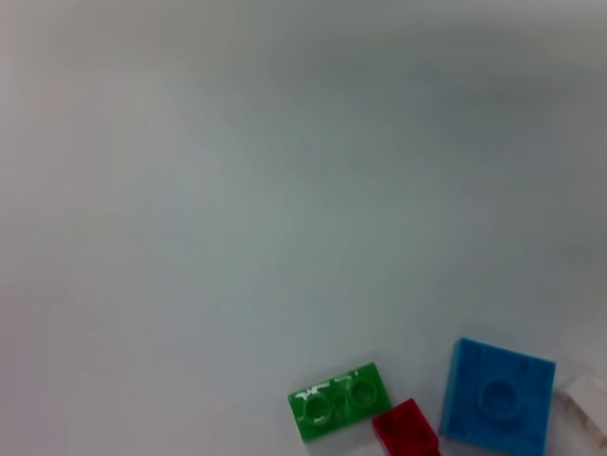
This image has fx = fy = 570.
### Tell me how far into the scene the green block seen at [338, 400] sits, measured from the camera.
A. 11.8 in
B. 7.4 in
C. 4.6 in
B.

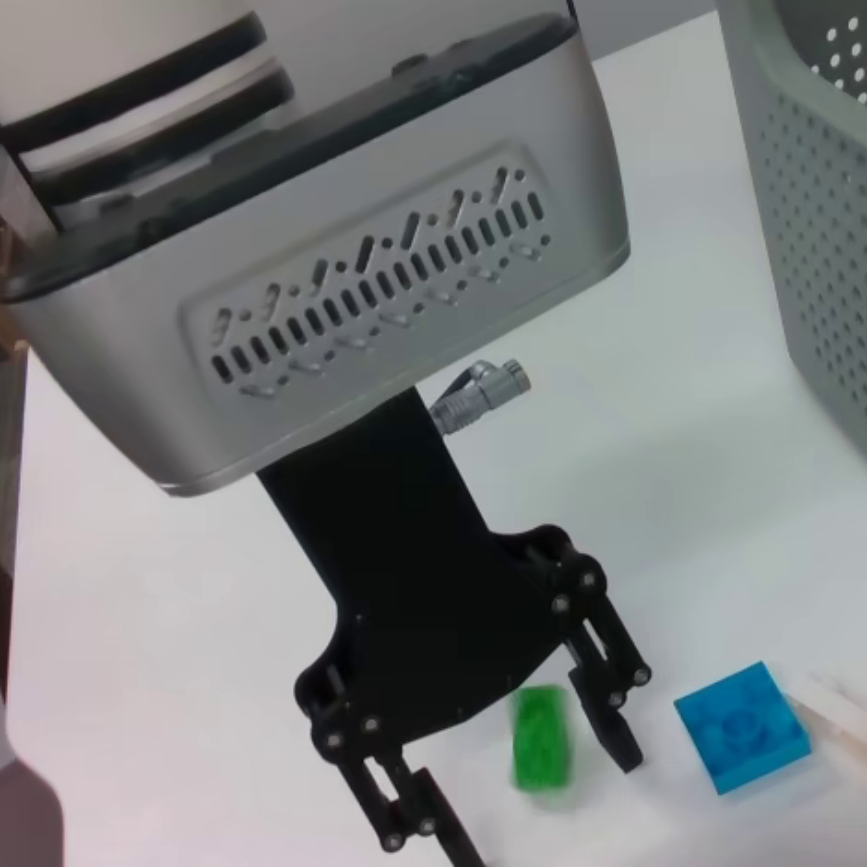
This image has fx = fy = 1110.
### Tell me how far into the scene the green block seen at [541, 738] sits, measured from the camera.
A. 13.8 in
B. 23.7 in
A.

